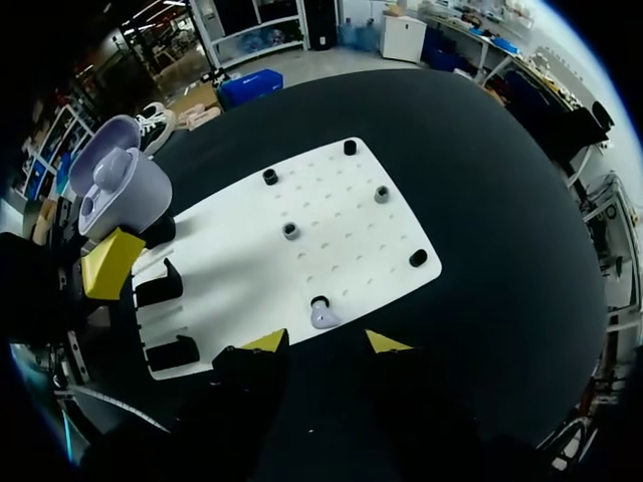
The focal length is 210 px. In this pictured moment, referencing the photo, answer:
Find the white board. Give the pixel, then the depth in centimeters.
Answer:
(301,201), 17.7 centimeters

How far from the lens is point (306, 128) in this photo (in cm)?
21.8

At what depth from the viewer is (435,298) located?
15.2cm

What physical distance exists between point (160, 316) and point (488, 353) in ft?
1.02

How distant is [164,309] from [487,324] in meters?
0.30

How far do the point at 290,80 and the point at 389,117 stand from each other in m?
2.01

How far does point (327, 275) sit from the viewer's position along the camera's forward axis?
15.6 cm

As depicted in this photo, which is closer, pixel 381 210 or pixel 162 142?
pixel 381 210

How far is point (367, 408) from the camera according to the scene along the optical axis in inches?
5.15

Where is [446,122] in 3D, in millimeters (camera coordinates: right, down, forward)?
(164, -177, 214)

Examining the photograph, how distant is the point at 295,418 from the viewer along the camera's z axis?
0.13 metres

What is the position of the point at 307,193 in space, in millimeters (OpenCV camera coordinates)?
(-16, -51, 179)

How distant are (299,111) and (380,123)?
104mm

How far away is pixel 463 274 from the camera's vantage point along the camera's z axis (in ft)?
0.51

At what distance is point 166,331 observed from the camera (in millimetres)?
149

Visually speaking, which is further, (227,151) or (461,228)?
(227,151)

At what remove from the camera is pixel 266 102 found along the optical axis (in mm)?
247

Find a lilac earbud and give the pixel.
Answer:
(324,317)

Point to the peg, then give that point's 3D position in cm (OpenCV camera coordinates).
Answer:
(418, 258), at (6.8, 0.5, 14.6)

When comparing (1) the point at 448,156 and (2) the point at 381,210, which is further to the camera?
(1) the point at 448,156
